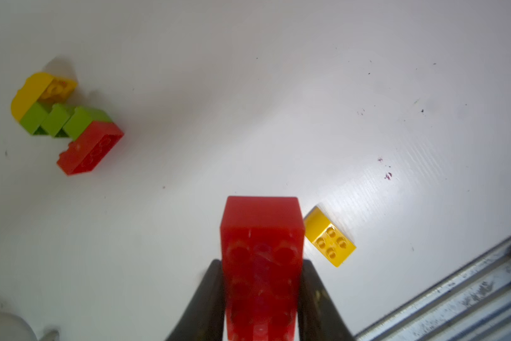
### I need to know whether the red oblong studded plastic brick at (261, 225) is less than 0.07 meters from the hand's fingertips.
Yep.

